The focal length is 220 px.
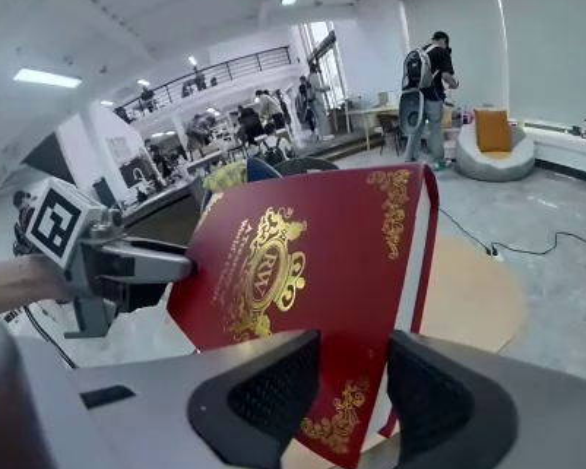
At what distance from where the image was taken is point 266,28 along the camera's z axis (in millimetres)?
3047

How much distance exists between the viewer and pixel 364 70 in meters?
3.56

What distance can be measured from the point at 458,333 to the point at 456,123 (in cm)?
276.7

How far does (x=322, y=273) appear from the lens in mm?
126

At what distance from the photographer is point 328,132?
4.36 m

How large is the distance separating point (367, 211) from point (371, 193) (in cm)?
1.1

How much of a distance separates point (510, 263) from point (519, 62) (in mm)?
2339

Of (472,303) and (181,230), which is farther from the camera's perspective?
(181,230)

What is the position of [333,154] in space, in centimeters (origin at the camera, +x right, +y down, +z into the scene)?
(67.6, -142.3, 372.6)

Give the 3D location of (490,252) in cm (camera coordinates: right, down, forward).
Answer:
(113.7, 12.0, 96.2)

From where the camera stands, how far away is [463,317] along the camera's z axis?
0.41 meters

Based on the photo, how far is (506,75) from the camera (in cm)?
135.8

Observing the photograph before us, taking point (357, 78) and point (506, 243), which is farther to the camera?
point (357, 78)

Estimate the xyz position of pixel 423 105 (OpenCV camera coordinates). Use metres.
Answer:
(1.223, -1.306, 1.734)

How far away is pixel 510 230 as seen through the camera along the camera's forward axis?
994 millimetres

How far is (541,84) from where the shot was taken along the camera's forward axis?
1.02 m

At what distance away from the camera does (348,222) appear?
12.4 cm

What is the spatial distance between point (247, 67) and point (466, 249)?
5.56 metres

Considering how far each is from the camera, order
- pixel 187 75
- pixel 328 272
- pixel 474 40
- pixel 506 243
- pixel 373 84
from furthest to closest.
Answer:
pixel 187 75 → pixel 373 84 → pixel 474 40 → pixel 506 243 → pixel 328 272

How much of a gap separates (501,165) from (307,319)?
2331mm

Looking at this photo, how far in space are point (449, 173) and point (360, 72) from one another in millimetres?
3179

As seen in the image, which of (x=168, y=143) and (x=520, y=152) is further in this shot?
(x=168, y=143)

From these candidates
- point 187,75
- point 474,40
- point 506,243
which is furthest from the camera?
point 187,75
